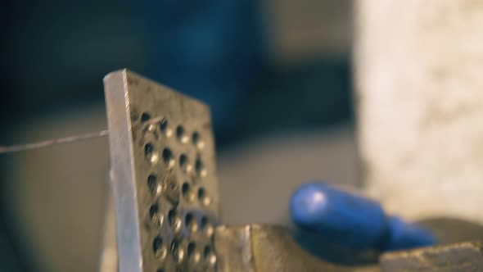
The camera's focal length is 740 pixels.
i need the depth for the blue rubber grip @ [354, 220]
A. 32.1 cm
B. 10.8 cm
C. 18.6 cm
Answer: C. 18.6 cm
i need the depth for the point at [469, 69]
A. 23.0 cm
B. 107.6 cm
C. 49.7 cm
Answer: A. 23.0 cm
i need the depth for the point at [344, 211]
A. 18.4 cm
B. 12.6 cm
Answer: A. 18.4 cm
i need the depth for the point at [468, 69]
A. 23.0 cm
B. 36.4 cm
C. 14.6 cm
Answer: A. 23.0 cm
